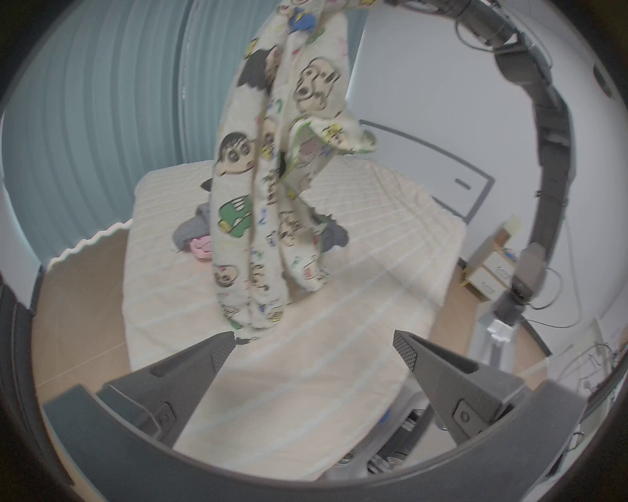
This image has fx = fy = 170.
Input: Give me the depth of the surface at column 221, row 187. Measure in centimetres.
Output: roughly 14.5 centimetres
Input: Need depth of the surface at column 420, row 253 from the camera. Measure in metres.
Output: roughly 0.622 metres
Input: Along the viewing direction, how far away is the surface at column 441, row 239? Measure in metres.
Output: roughly 0.771 metres
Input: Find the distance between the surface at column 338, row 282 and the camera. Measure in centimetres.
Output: roughly 44.1 centimetres
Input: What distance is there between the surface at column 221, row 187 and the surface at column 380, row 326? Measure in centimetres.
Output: roughly 40.5 centimetres
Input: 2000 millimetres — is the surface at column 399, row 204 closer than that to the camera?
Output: yes
